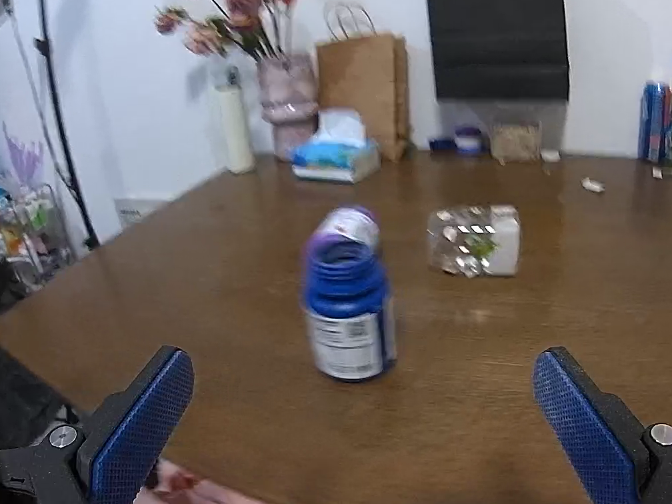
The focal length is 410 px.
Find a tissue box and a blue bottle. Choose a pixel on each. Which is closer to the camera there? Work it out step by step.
Tissue box: at (349, 165), depth ≈ 70.0 cm
Blue bottle: at (345, 285), depth ≈ 27.0 cm
Compare the depths: 27.0 < 70.0
Closer: blue bottle
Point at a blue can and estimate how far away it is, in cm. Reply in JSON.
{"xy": [653, 141], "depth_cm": 66.3}
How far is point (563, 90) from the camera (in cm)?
62.0
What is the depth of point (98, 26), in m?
1.05
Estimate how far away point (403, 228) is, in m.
0.53
